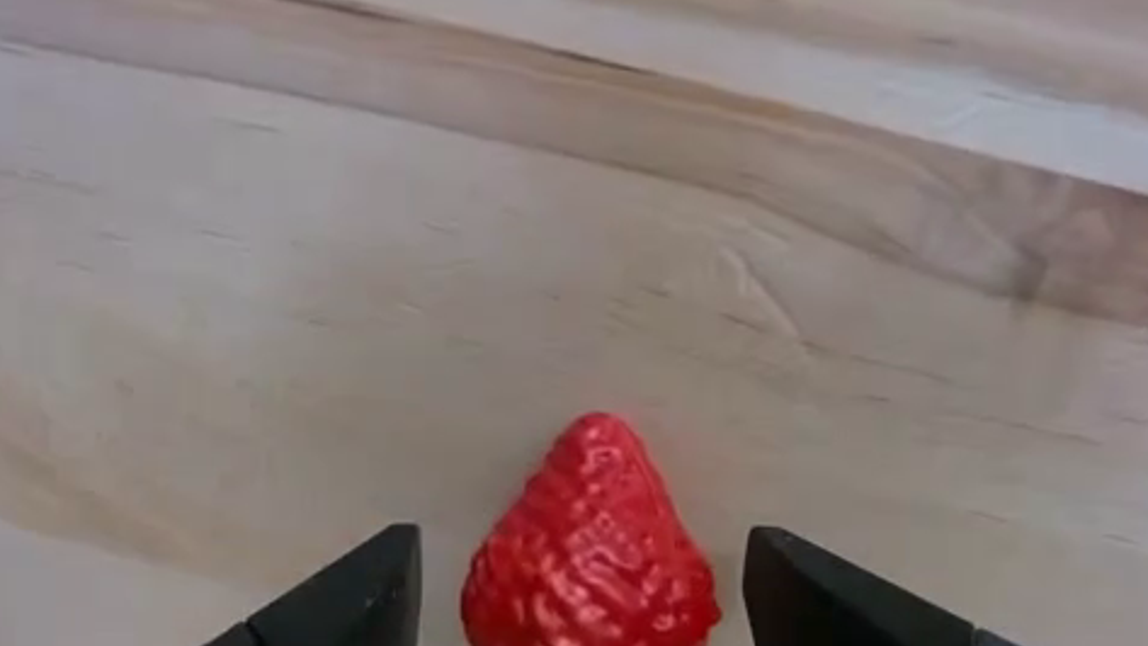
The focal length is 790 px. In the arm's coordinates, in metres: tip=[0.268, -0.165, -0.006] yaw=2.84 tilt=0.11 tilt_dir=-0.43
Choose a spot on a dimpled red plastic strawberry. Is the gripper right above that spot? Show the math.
Dimpled red plastic strawberry: pixel (590, 564)
Going straight down, the gripper lands at: (601, 567)
Gap right in the picture ≈ -0.001 m
Gap up in the picture ≈ 0.008 m
Picture right, in the arm's axes = (cos(yaw), sin(yaw)) = (cos(2.84), sin(2.84)) = (-0.955, 0.297)
Picture up, in the arm's axes = (-sin(yaw), cos(yaw)) = (-0.297, -0.955)
Move = gap right * picture right + gap up * picture up = -0.001 * (-0.955, 0.297) + 0.008 * (-0.297, -0.955) = (-0.001, -0.008) m
New position = tip + move = (0.268, -0.165) + (-0.001, -0.008) = (0.267, -0.173) m
Length of the move = sqrt((-0.001)^2 + (-0.008)^2) = 0.008 m
Lined up (within 0.02 m)? 0.008 < 0.02, so yes
